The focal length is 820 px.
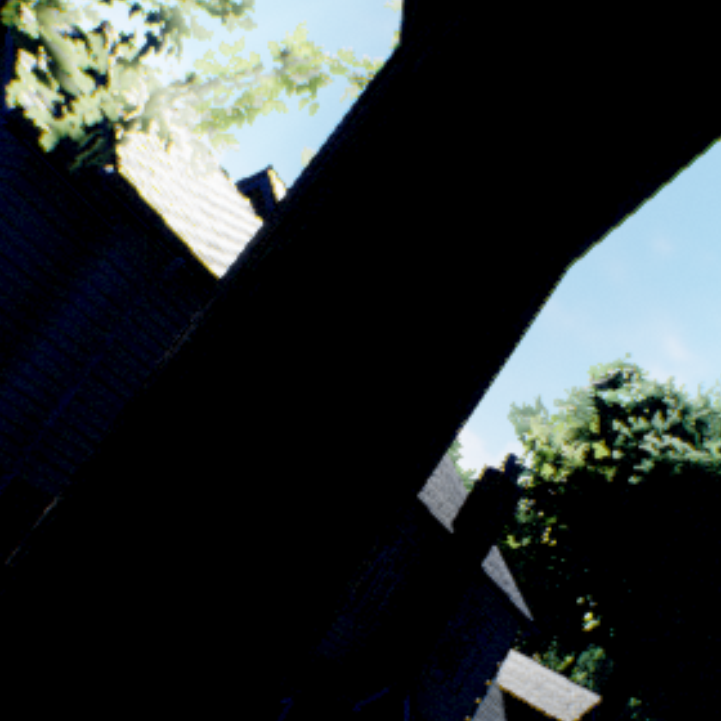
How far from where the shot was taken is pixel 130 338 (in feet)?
34.0

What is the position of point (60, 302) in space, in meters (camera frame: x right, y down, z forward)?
(-3.51, -0.62, 9.83)

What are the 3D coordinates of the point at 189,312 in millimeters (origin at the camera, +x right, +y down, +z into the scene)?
(-2237, -563, 10932)

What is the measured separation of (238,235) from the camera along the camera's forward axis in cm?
1285

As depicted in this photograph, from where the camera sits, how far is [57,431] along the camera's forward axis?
32.5ft

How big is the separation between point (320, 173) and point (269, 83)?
7.85ft

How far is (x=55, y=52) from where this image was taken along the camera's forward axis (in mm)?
2562

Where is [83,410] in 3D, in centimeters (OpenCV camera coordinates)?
(-339, 65, 1009)

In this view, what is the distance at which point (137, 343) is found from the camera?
10460 millimetres

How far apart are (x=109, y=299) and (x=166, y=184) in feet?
5.77

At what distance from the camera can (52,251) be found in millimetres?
9990

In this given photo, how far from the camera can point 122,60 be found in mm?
3360

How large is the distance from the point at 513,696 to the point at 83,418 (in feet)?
66.5

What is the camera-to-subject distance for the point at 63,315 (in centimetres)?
966

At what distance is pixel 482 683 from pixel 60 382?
1447 centimetres

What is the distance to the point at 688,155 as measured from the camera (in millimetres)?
1262
